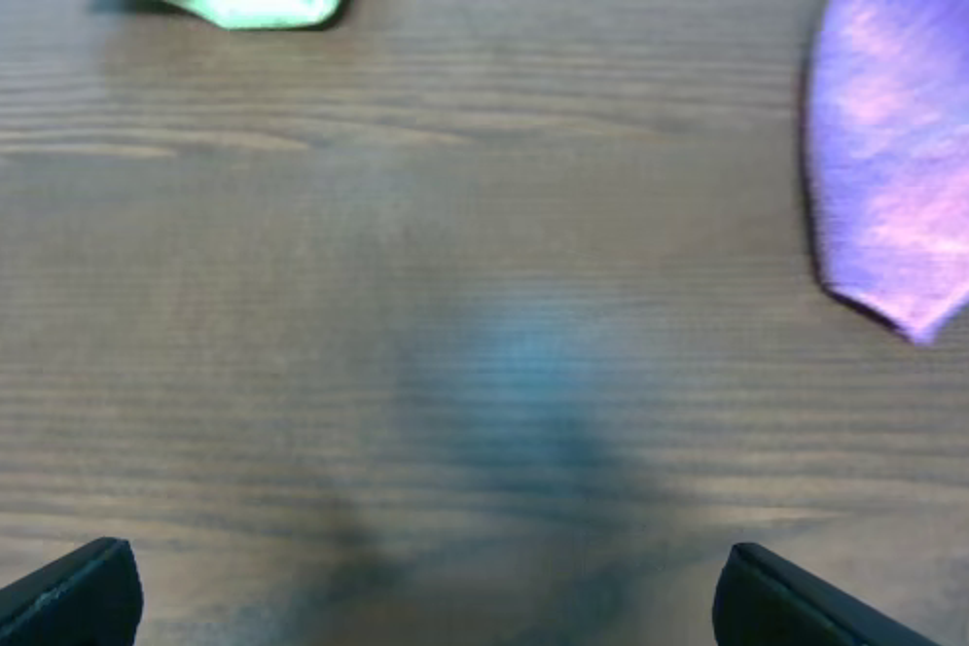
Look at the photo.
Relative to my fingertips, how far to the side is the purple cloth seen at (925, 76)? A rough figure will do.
It's 0.24 metres to the right.

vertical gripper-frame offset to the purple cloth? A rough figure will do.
Go 0.06 metres up.

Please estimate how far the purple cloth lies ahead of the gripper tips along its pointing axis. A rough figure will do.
0.26 metres along the approach axis.

